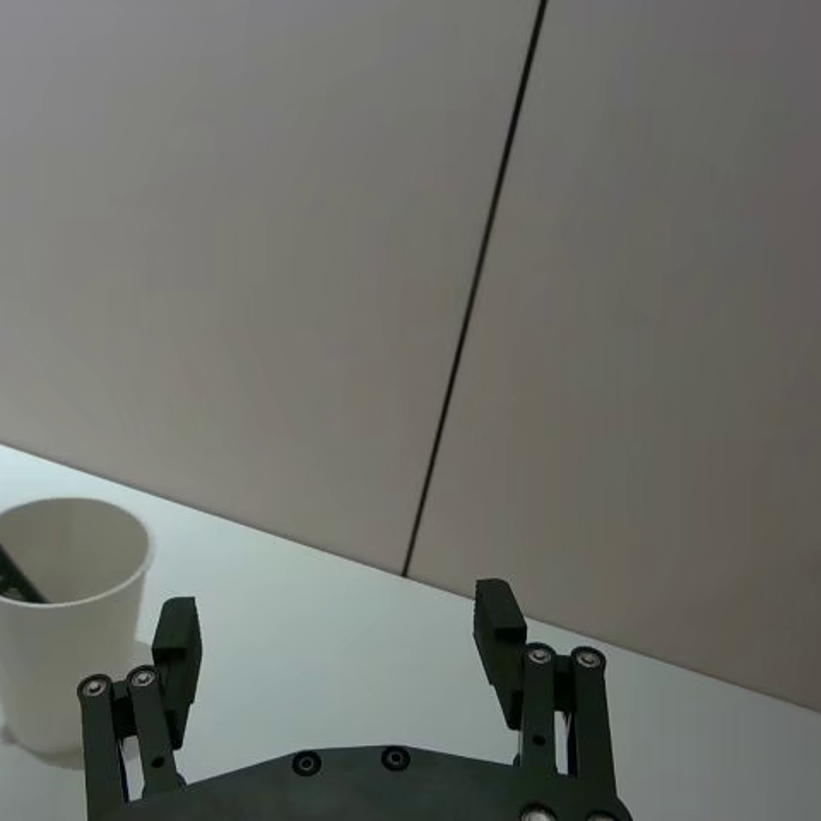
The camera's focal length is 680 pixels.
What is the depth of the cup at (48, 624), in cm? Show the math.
True size ≈ 12.8 cm
Opposite edges: (24, 744), (74, 498)
Size in pixels = √((74 − 24)² + (744 − 498)²) = 251 px
Depth = focal length × true size ÷ size in pixels = 680 × 12.8 ÷ 251 = 34.7 cm
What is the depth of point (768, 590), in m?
0.440
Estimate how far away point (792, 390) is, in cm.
39.0
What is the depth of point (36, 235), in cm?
52.6
